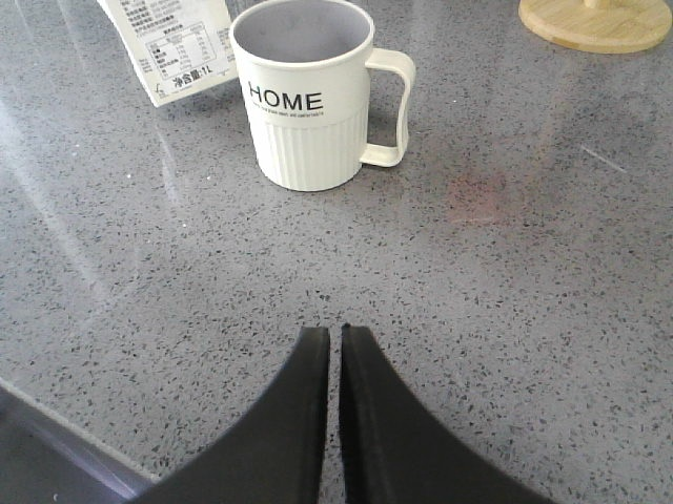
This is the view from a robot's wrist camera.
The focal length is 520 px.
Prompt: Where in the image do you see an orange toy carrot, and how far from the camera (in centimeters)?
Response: not in frame

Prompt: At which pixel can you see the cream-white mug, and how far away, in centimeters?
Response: 310,89, 29 centimeters

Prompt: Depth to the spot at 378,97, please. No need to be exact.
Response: 42 centimeters

